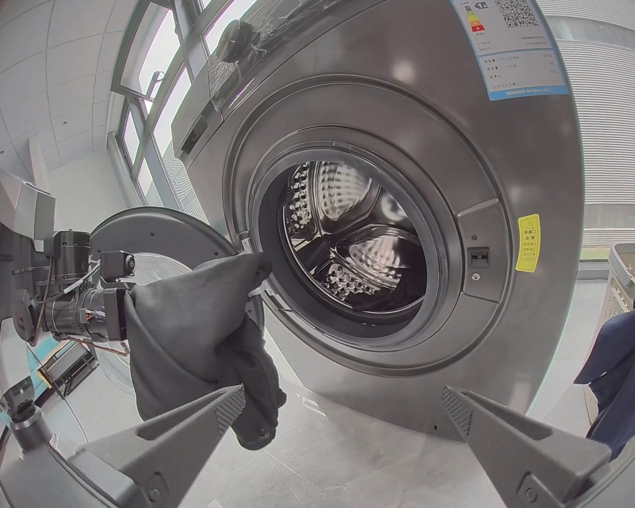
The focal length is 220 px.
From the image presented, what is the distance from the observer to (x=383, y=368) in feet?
1.122

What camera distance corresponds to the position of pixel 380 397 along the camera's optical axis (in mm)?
386

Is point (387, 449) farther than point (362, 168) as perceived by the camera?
Yes

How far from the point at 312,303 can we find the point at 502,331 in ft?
1.105

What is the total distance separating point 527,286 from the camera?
14.7 cm

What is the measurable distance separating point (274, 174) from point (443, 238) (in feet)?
0.739

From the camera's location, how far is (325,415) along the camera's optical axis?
0.526 metres

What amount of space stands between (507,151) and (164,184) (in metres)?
2.923

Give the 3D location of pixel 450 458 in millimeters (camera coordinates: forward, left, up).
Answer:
(287, -282, -440)

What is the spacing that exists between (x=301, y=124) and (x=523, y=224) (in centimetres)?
24.9

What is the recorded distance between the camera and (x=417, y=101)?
0.151 meters

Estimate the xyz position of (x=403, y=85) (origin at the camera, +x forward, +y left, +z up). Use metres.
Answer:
(0.150, -0.068, 0.146)

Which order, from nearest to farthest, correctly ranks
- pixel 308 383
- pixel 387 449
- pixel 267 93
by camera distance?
pixel 267 93, pixel 387 449, pixel 308 383

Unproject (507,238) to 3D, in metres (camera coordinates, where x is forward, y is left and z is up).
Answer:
(0.150, -0.167, 0.018)

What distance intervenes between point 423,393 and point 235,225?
1.545 ft

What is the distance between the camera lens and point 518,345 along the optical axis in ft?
0.557

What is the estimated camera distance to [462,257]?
189 mm

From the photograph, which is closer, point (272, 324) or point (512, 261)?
point (512, 261)

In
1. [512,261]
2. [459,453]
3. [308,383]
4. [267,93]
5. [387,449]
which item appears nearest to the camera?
[512,261]

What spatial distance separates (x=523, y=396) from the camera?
0.181 metres

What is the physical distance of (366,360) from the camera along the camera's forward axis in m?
0.361

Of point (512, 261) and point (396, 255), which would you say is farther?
point (396, 255)

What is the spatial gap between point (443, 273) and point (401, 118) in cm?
16.0
